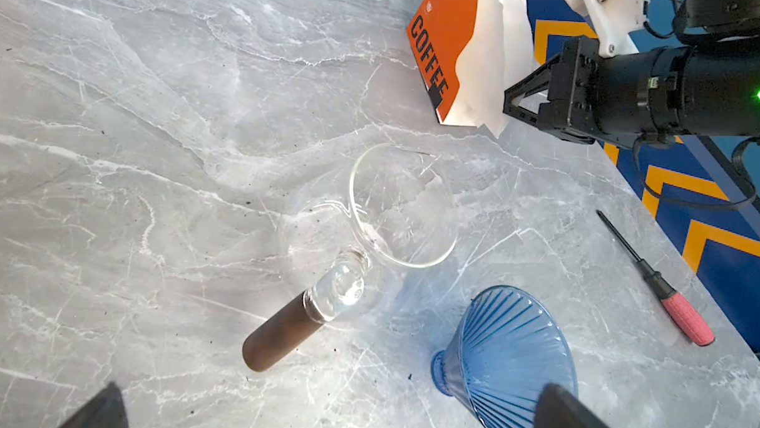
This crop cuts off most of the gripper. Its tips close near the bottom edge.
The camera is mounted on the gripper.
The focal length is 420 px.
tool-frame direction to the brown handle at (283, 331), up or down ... down
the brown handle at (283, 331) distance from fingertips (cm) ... 15.0
